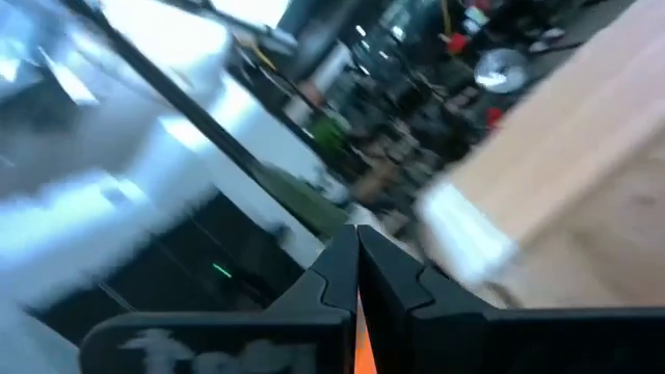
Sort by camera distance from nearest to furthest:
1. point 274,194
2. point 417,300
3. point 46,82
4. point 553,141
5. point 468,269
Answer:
point 417,300 → point 468,269 → point 553,141 → point 274,194 → point 46,82

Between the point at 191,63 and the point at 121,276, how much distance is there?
74.70 inches

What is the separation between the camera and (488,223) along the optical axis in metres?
0.264

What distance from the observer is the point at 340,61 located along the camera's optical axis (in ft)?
11.279

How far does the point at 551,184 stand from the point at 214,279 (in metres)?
2.778

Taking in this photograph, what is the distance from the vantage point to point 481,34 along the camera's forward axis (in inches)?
145.72

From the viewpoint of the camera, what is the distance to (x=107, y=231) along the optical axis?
2.880 m

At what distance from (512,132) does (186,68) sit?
3278mm

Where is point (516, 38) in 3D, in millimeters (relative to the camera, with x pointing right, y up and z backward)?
(2072, 1647, -3745)

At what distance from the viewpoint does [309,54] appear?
3.398m

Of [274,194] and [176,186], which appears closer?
[274,194]

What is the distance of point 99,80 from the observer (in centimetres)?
273.8

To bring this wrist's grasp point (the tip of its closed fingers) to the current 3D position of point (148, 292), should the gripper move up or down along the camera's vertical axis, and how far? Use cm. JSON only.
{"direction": "down", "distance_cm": 75.7}

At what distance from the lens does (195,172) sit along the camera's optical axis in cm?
323.3

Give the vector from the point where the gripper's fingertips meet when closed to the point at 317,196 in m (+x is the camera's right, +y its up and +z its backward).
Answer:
(-0.039, -0.002, -0.589)

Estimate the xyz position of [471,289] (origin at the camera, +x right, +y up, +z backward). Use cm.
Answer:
(9.5, -7.0, -22.9)

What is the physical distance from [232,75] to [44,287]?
235.6cm

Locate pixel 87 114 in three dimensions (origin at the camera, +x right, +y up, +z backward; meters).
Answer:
(-2.125, 0.627, -2.930)

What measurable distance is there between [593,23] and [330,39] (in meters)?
2.563

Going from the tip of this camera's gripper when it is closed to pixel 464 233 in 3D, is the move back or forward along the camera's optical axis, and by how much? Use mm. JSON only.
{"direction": "forward", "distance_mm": 174}

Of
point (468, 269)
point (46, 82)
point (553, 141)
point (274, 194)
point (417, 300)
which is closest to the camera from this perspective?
point (417, 300)

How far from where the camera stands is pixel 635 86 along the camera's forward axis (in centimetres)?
23.6

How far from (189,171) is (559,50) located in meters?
3.910

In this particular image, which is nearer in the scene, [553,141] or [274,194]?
[553,141]

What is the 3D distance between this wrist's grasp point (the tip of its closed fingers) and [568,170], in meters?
0.197

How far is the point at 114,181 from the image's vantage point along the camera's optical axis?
3.043m

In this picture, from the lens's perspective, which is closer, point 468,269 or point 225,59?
point 468,269
